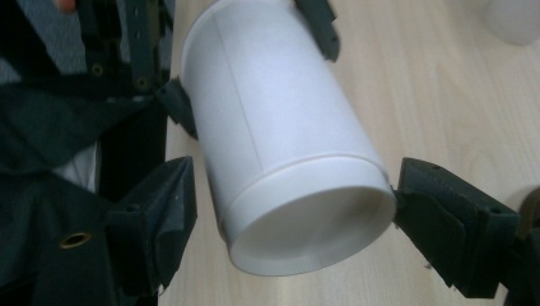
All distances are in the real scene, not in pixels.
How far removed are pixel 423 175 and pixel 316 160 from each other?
32 millimetres

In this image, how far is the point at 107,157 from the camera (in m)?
0.29

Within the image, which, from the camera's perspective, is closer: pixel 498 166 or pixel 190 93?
pixel 190 93

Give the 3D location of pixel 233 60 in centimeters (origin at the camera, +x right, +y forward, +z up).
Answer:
(-1.5, 11.7, 3.9)

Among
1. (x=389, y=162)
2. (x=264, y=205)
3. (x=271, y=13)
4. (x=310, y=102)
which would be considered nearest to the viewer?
(x=264, y=205)

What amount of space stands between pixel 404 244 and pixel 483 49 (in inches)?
8.43

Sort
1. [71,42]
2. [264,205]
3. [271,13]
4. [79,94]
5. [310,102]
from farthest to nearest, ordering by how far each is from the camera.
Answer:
1. [71,42]
2. [79,94]
3. [271,13]
4. [310,102]
5. [264,205]

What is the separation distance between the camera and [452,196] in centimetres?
7.2

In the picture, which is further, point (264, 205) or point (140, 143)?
point (140, 143)

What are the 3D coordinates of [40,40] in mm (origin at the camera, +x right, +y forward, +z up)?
(-317, 380, 156)

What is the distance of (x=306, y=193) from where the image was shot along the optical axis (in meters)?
0.07

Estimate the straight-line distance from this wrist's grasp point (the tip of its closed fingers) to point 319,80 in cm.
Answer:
3.7

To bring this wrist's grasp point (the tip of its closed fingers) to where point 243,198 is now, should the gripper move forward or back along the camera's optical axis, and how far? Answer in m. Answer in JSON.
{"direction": "back", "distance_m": 0.020}

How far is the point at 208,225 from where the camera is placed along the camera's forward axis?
7.61 inches

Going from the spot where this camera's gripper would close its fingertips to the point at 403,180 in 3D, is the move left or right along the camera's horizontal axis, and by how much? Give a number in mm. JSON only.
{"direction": "right", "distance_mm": 36}

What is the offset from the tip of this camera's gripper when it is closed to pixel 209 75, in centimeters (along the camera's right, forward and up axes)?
(-3.5, 1.0, 4.0)

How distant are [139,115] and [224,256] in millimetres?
210

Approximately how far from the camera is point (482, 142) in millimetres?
237

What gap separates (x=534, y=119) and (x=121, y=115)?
41.3cm

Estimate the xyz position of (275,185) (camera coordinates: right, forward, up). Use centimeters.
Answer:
(0.2, 7.7, -0.9)

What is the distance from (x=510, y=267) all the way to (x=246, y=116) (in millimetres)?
85

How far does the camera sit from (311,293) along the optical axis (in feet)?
0.61

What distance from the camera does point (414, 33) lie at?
26.8 centimetres

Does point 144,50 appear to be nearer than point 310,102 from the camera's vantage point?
No

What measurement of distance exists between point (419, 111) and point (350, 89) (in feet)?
0.21

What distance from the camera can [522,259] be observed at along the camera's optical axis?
61mm

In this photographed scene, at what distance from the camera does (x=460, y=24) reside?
278mm
